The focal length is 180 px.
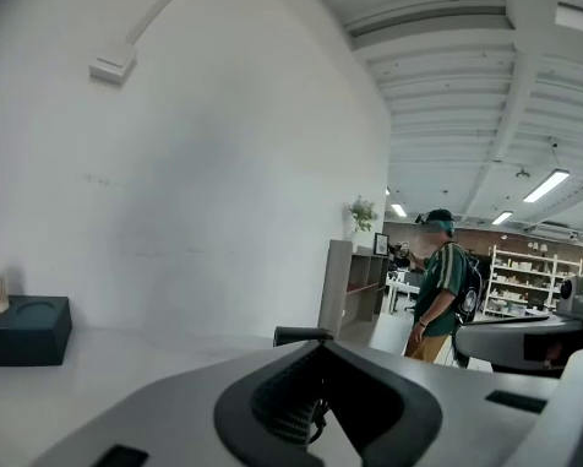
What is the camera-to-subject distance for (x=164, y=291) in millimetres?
424

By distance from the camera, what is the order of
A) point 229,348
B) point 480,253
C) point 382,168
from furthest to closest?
1. point 480,253
2. point 382,168
3. point 229,348

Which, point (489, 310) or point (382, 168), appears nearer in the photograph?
point (382, 168)

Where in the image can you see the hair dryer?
(300, 336)

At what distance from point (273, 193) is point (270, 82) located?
1.367 ft

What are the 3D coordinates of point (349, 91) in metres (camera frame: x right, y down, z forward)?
(0.342, -0.934, 1.017)

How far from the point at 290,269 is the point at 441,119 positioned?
2.30 m

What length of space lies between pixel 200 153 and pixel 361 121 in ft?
3.83

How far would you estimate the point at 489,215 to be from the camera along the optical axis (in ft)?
10.33

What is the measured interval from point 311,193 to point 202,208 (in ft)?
1.58

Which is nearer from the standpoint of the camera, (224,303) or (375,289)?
(224,303)

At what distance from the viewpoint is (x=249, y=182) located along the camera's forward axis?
59.2 centimetres

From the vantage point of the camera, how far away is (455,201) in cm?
332.6

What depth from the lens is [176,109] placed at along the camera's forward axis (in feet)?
1.34

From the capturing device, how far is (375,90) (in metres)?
1.37

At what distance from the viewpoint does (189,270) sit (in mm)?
474

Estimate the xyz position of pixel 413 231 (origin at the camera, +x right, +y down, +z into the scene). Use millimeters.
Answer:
(3418, -125, 4546)

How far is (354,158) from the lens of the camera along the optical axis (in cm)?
111.4
